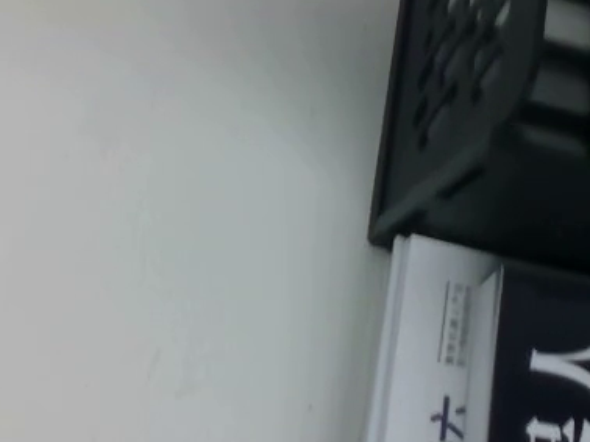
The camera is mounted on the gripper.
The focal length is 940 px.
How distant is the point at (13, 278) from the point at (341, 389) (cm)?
10.9
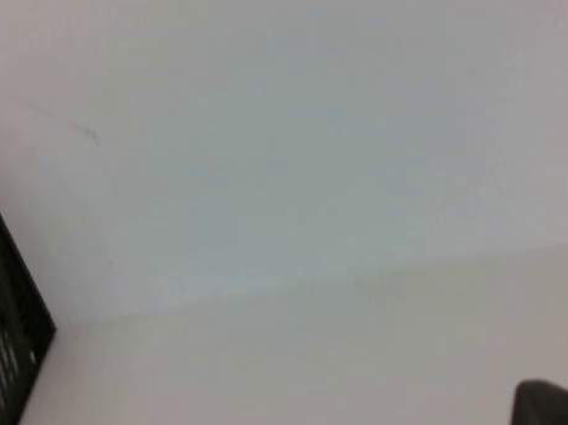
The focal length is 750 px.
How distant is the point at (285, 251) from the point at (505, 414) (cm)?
23.1
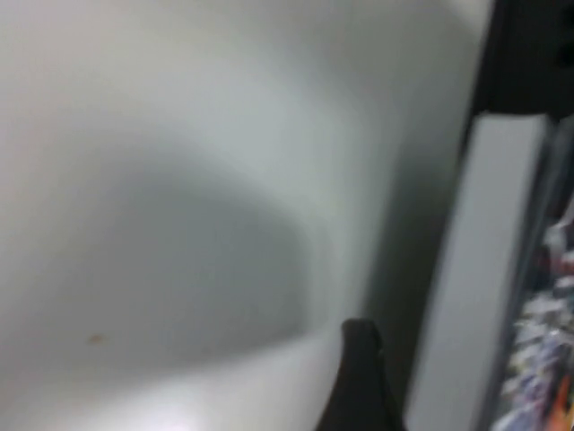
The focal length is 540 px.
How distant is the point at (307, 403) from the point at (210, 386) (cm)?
4.2
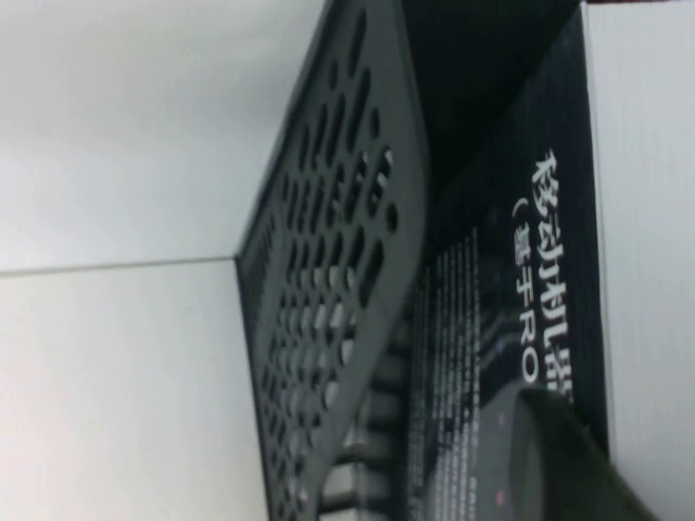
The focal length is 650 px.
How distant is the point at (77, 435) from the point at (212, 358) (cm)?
8.5
